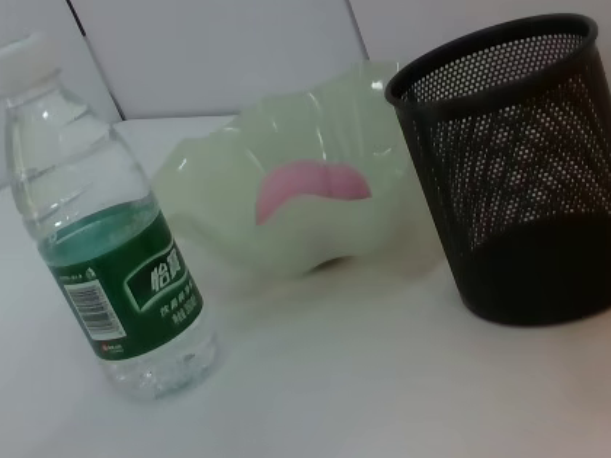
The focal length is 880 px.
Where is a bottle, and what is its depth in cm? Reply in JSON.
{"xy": [108, 268], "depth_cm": 39.4}
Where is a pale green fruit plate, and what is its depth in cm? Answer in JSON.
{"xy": [224, 166], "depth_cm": 57.9}
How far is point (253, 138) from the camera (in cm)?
59.5
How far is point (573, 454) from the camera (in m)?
0.291
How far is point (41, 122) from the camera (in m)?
0.387
